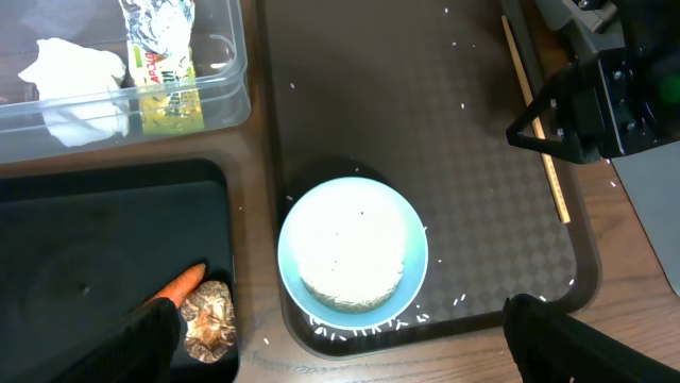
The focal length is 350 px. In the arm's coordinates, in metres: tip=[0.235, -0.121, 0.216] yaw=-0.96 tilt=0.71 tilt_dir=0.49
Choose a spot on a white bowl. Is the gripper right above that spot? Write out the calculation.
White bowl: pixel (353, 250)
Spot straight below the gripper: (314, 289)
Error right in the picture ≈ 0.033 m
Error up in the picture ≈ 0.035 m
Picture right, in the arm's axes = (cos(yaw), sin(yaw)) = (cos(-0.96), sin(-0.96)) = (0.574, -0.819)
Picture up, in the arm's axes = (-sin(yaw), cos(yaw)) = (0.819, 0.574)
Move = error right × picture right + error up × picture up = 0.033 × (0.574, -0.819) + 0.035 × (0.819, 0.574) = (0.048, -0.007) m
New position = tip + move = (0.235, -0.121) + (0.048, -0.007) = (0.283, -0.128) m
Distance to move = √(0.048² + (-0.007)²) = 0.049 m
Lined up (within 0.02 m)? 0.049 ≥ 0.02, so no
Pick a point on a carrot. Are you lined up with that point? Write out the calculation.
Carrot: pixel (175, 286)
Spot straight below the gripper: (314, 289)
Error right in the picture ≈ -0.114 m
Error up in the picture ≈ 0.001 m
Picture right, in the arm's axes = (cos(yaw), sin(yaw)) = (cos(-0.96), sin(-0.96)) = (0.574, -0.819)
Picture up, in the arm's axes = (-sin(yaw), cos(yaw)) = (0.819, 0.574)
Move = error right × picture right + error up × picture up = -0.114 × (0.574, -0.819) + 0.001 × (0.819, 0.574) = (-0.065, 0.094) m
New position = tip + move = (0.235, -0.121) + (-0.065, 0.094) = (0.170, -0.027) m
Distance to move = √((-0.065)² + 0.094²) = 0.114 m
Lined up (within 0.02 m)? 0.114 ≥ 0.02, so no
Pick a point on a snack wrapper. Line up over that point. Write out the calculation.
Snack wrapper: pixel (160, 53)
Spot straight below the gripper: (314, 289)
Error right in the picture ≈ -0.142 m
Error up in the picture ≈ 0.198 m
Picture right, in the arm's axes = (cos(yaw), sin(yaw)) = (cos(-0.96), sin(-0.96)) = (0.574, -0.819)
Picture up, in the arm's axes = (-sin(yaw), cos(yaw)) = (0.819, 0.574)
Move = error right × picture right + error up × picture up = -0.142 × (0.574, -0.819) + 0.198 × (0.819, 0.574) = (0.081, 0.230) m
New position = tip + move = (0.235, -0.121) + (0.081, 0.230) = (0.316, 0.109) m
Distance to move = √(0.081² + 0.230²) = 0.244 m
Already lined up (within 0.02 m)? 0.244 ≥ 0.02, so no
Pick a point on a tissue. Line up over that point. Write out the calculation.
Tissue: pixel (69, 79)
Spot straight below the gripper: (314, 289)
Error right in the picture ≈ -0.232 m
Error up in the picture ≈ 0.183 m
Picture right, in the arm's axes = (cos(yaw), sin(yaw)) = (cos(-0.96), sin(-0.96)) = (0.574, -0.819)
Picture up, in the arm's axes = (-sin(yaw), cos(yaw)) = (0.819, 0.574)
Move = error right × picture right + error up × picture up = -0.232 × (0.574, -0.819) + 0.183 × (0.819, 0.574) = (0.017, 0.295) m
New position = tip + move = (0.235, -0.121) + (0.017, 0.295) = (0.252, 0.174) m
Distance to move = √(0.017² + 0.295²) = 0.295 m
Already lined up (within 0.02 m)? 0.295 ≥ 0.02, so no
